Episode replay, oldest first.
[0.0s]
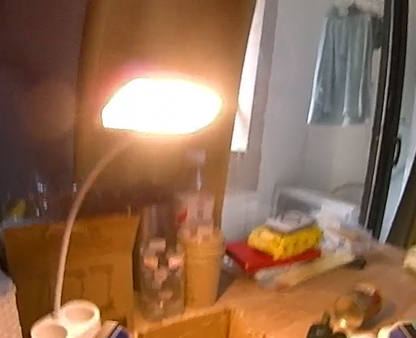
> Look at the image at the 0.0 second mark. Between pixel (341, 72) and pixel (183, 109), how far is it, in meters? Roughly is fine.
1.97
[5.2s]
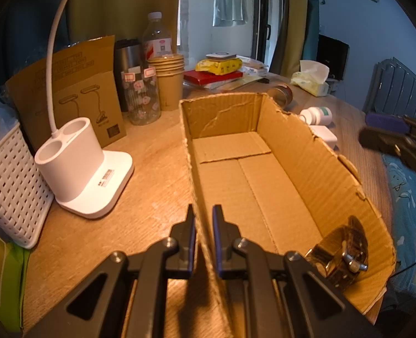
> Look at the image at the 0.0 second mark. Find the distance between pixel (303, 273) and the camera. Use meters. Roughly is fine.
0.62
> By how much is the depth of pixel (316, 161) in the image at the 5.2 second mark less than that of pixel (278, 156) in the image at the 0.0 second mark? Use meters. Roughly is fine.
2.41
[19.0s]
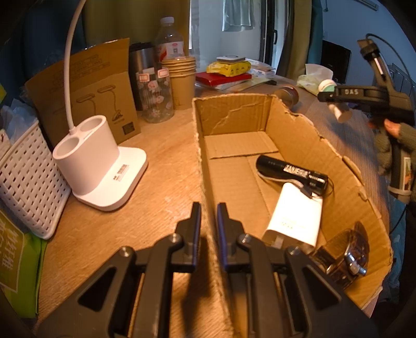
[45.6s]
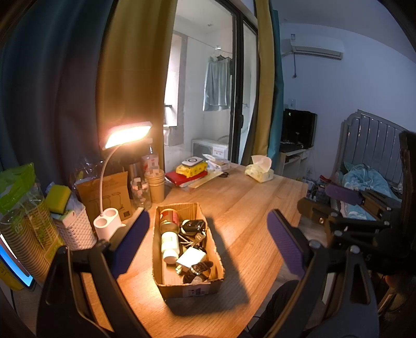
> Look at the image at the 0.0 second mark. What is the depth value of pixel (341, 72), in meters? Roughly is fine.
1.99
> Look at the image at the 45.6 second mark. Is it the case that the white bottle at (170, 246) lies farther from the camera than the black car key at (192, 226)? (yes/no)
no
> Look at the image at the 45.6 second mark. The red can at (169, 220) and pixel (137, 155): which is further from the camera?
pixel (137, 155)
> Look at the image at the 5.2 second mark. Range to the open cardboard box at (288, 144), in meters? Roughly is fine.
0.19
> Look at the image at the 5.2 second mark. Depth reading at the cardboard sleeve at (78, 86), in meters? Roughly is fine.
0.16
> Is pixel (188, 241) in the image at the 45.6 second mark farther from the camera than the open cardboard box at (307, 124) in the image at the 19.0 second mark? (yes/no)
yes
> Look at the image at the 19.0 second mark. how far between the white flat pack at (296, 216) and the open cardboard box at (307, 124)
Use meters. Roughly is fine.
0.10
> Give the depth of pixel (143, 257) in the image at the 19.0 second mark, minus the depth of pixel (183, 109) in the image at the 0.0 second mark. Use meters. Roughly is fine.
-0.23
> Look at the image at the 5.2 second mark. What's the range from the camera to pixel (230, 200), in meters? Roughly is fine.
0.17
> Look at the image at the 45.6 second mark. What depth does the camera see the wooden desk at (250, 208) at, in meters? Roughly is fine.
0.55
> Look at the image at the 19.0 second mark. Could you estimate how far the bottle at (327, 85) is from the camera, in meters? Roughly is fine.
0.19
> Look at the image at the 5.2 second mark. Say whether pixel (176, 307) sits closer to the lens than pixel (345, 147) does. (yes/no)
yes
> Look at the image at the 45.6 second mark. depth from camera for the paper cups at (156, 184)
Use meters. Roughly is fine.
0.54
